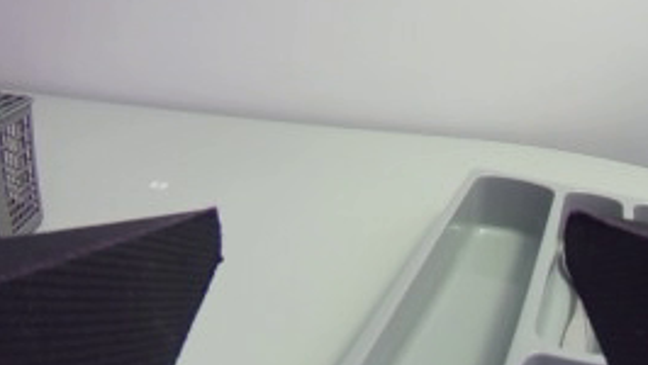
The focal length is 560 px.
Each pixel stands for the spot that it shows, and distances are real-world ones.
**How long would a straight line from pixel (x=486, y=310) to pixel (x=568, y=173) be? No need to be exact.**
about 344 mm

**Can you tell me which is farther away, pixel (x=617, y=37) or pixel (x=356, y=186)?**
pixel (x=617, y=37)

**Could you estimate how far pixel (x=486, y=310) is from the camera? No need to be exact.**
about 404 mm

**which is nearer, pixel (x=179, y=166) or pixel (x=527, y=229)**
pixel (x=527, y=229)

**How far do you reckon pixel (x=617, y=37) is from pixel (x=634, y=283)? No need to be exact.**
about 792 mm

